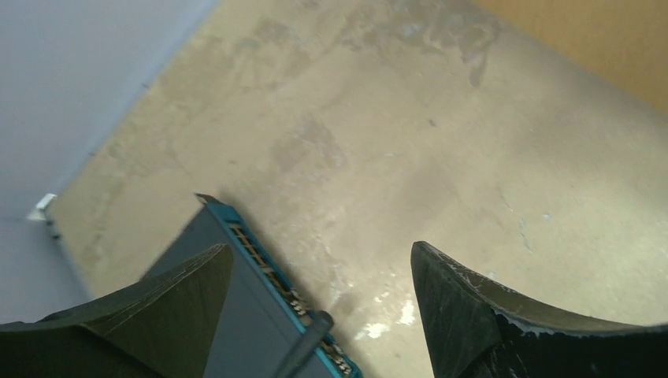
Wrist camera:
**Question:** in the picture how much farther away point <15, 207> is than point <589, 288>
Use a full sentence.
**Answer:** The front-to-back separation from point <589, 288> back to point <15, 207> is 8.9 in.

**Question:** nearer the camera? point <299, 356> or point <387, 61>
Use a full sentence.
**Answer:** Looking at point <299, 356> and point <387, 61>, what sits nearer the lens is point <299, 356>.

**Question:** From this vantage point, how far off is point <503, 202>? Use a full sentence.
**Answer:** As far as I can tell, point <503, 202> is 12.3 in from the camera.

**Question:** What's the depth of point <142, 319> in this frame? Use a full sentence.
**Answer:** From the viewpoint of this photo, point <142, 319> is 3.1 in away.

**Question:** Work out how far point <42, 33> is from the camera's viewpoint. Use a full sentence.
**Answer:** The range from the camera to point <42, 33> is 14.9 in.

